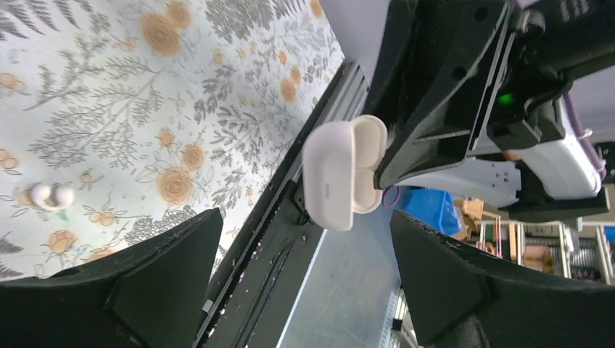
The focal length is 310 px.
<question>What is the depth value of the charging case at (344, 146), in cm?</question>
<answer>~15.6 centimetres</answer>
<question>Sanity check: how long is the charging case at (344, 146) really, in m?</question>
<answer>~0.062 metres</answer>
